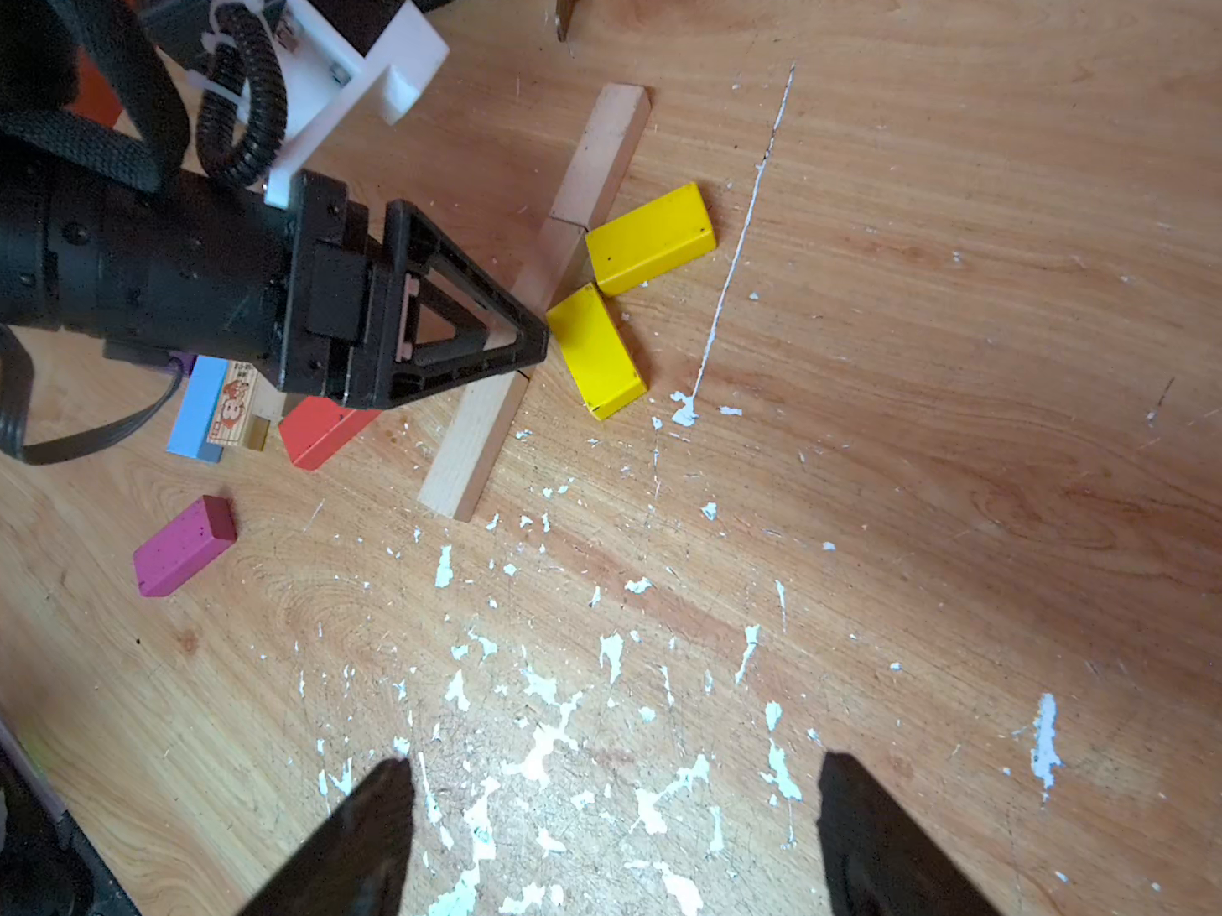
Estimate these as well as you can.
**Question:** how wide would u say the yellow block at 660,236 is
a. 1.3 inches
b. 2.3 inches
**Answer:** a. 1.3 inches

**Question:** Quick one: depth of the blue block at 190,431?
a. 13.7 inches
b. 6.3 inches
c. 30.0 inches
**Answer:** a. 13.7 inches

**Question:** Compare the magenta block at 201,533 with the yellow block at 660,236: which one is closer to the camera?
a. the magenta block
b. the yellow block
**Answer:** b. the yellow block

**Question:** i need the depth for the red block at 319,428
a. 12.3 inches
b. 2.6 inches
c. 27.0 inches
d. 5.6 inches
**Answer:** a. 12.3 inches

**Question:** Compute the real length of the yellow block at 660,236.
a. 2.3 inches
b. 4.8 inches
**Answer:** a. 2.3 inches

